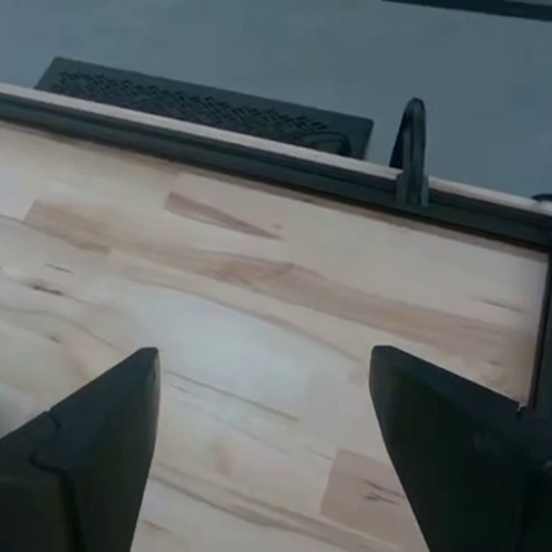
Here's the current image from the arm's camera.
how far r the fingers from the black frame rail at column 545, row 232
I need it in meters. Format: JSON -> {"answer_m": 0.343}
